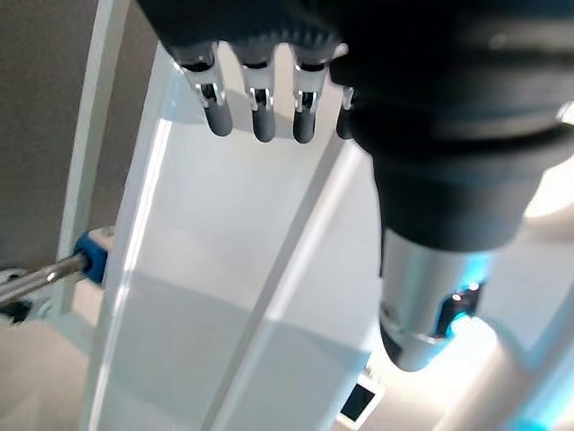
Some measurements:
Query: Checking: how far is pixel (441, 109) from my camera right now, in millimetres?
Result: 47
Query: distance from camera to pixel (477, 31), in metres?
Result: 0.040
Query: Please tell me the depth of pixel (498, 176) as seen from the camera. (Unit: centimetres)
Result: 5.0
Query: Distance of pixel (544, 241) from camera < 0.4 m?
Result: yes
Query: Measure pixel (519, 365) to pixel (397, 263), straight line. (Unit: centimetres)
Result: 14.4
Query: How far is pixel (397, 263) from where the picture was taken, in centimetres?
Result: 7.2
